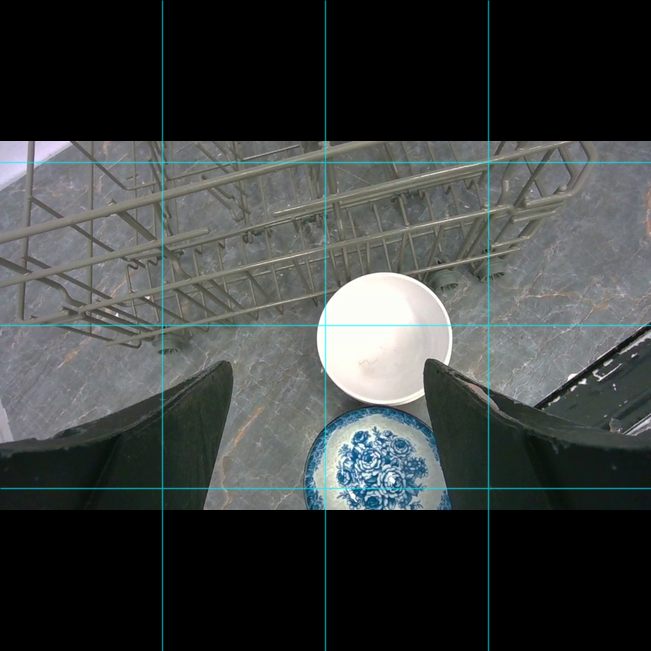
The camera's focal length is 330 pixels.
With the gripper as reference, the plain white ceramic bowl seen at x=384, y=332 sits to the right.
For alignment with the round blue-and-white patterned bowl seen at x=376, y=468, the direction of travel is right.
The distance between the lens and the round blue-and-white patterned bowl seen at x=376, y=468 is 0.303 metres.
